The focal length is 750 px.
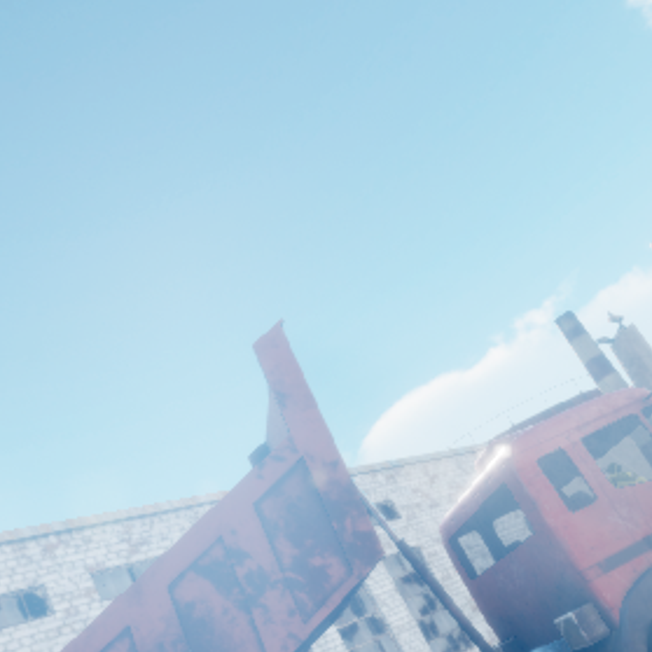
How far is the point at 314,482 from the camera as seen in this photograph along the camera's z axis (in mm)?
7005

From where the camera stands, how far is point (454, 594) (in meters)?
33.1

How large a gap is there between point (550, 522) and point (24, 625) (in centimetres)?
1838

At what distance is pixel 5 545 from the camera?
21.5 m

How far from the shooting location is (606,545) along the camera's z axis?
707cm

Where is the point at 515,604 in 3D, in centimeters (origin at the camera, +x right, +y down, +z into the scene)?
(219, 326, 835)

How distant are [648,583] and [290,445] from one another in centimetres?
359

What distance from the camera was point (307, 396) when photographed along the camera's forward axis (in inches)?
295

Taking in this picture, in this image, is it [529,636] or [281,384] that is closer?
[281,384]

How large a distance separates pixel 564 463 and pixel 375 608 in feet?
72.6

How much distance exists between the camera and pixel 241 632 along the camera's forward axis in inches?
244

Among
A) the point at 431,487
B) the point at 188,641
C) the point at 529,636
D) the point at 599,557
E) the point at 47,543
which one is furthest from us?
the point at 431,487

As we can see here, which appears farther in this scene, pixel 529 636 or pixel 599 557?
pixel 529 636

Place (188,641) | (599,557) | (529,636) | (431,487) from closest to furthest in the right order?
(188,641) → (599,557) → (529,636) → (431,487)

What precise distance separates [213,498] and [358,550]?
72.3 ft

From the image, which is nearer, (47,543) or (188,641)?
(188,641)

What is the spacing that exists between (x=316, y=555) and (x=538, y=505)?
2.27 metres

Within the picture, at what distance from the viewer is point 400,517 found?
114ft

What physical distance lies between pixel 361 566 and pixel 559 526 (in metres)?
2.02

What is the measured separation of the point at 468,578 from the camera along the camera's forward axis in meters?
9.32

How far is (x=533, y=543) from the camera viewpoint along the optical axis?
752 cm

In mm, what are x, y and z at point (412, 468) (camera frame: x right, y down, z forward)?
(4332, 7504, 37731)

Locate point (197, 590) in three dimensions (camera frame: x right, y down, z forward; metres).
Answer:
(-1.16, 2.40, 6.35)
